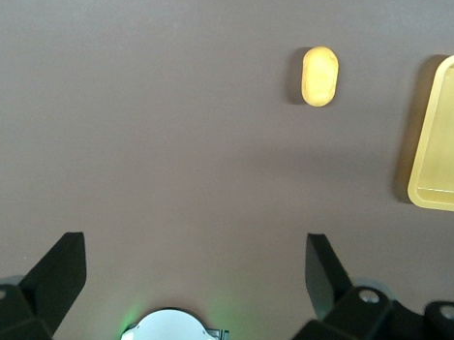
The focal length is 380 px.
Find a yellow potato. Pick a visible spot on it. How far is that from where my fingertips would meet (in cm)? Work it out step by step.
Where the fingertips would meet: at (196, 258), depth ≈ 16.4 cm
Yellow potato: at (320, 66), depth ≈ 55.5 cm
Ahead = object depth − fingertip depth = 55.5 − 16.4 = 39.1 cm
Right of the fingertips ≈ 16.0 cm
Down from the fingertips ≈ -13.6 cm
Total distance = √(ahead² + right² + down²) = √(39.1² + 16.0² + (-13.6)²) = 44.4 cm
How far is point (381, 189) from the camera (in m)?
0.648
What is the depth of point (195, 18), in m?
0.602
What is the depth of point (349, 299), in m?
0.105
